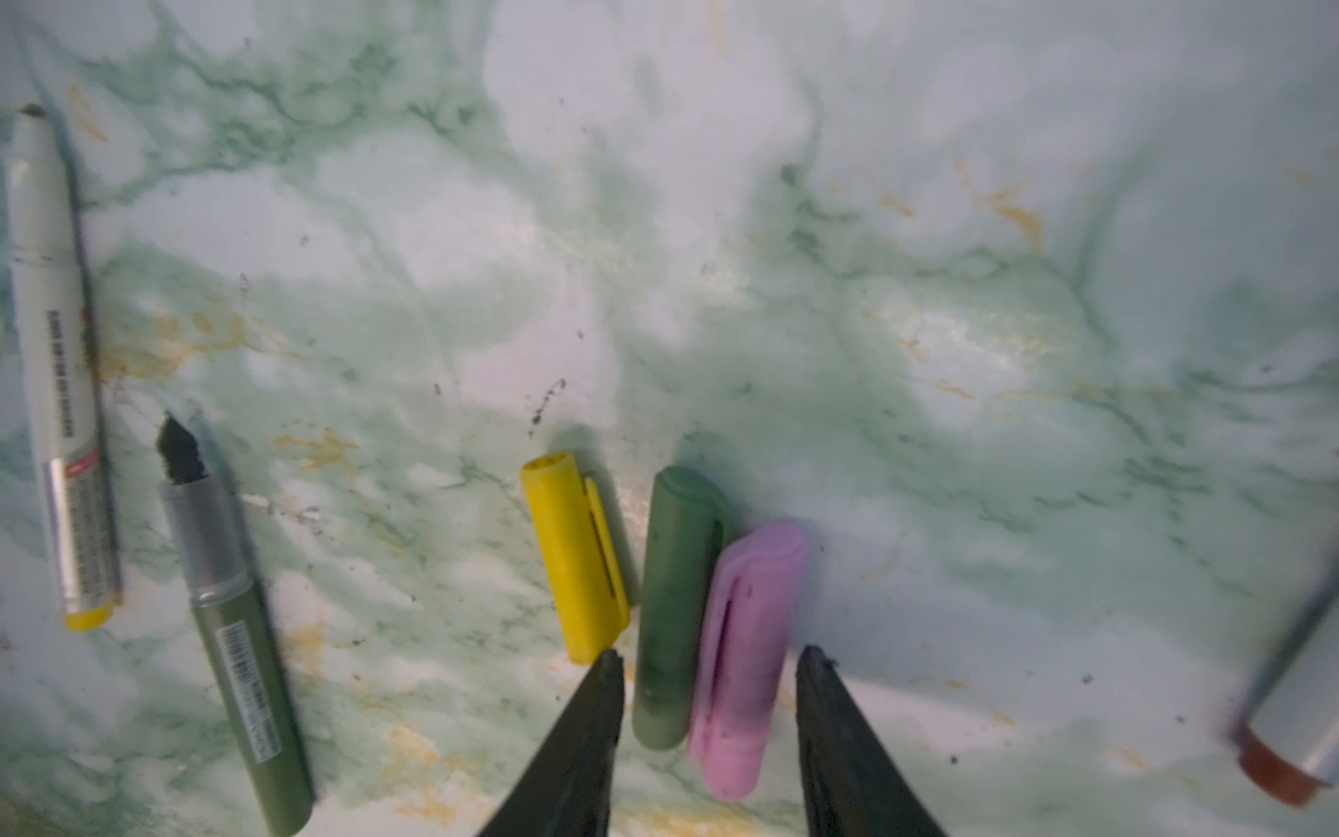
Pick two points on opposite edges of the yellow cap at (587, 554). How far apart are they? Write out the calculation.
True size ≈ 1.4 cm
Edges: (545, 566), (614, 547)
Size in the image = √((614 − 545)² + (566 − 547)²) = 72 px
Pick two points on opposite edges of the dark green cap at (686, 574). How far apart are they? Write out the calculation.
True size ≈ 5.9 cm
Edges: (668, 749), (698, 472)
Size in the image = √((698 − 668)² + (749 − 472)²) = 279 px
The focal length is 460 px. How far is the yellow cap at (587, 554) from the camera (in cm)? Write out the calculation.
Depth = focal length × true size ÷ size in the image = 460 × 1.4 ÷ 72 = 8.9 cm
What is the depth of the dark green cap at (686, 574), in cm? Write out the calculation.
Depth = focal length × true size ÷ size in the image = 460 × 5.9 ÷ 279 = 9.7 cm
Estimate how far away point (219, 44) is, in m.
0.091
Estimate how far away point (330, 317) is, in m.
0.102
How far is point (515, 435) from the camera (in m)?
0.101
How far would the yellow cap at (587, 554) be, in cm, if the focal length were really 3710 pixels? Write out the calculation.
Depth = focal length × true size ÷ size in the image = 3710 × 1.4 ÷ 72 = 72.1 cm
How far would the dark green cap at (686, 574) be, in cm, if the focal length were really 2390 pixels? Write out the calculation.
Depth = focal length × true size ÷ size in the image = 2390 × 5.9 ÷ 279 = 50.5 cm
